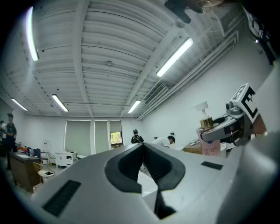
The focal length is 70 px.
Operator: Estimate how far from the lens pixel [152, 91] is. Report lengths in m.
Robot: 2.573 m.
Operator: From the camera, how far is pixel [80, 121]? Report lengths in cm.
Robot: 291.1 cm.
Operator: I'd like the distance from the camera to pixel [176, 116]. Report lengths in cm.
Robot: 244.5 cm.
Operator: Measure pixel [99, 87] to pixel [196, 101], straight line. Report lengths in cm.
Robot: 321.9 cm.
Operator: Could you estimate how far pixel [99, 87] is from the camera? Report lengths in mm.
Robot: 1855 mm.
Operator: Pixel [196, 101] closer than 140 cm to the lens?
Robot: No.
